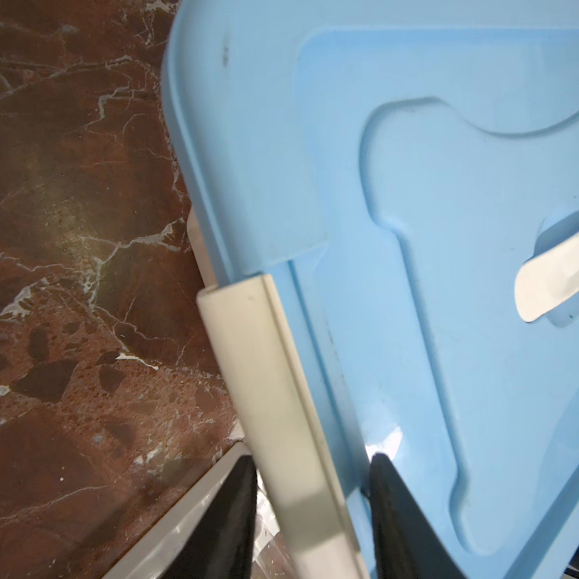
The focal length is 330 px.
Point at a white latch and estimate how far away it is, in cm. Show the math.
Position in the image: (279, 375)
Edges: (249, 446), (319, 422)
Size in the image = √((319 − 249)² + (446 − 422)²) = 74 px
Real size ≈ 1.9 cm
Distance = focal length × real size ÷ size in the image = 330 × 1.9 ÷ 74 = 8.5 cm
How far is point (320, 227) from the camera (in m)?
0.09
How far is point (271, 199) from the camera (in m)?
0.08
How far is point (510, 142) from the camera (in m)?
0.14
